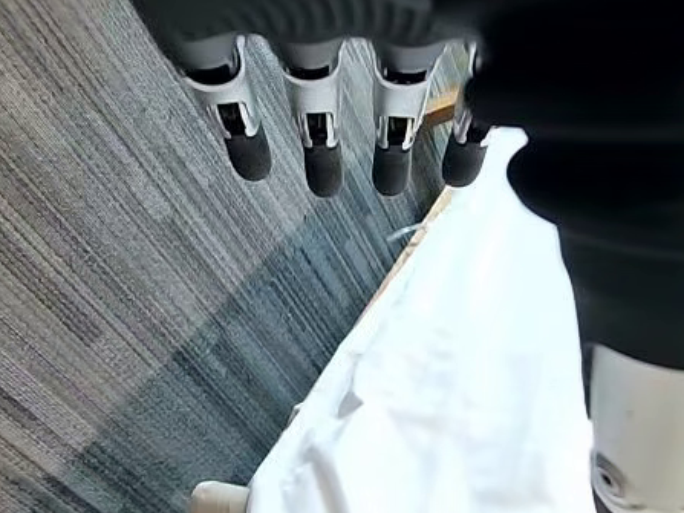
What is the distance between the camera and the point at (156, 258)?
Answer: around 71.5 centimeters
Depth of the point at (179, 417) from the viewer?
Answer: around 72.7 centimeters
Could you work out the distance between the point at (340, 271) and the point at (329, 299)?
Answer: around 6.2 centimeters
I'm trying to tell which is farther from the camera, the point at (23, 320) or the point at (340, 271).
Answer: the point at (340, 271)
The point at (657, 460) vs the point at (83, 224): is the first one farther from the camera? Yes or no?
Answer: no
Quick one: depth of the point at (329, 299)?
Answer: around 94.7 centimeters
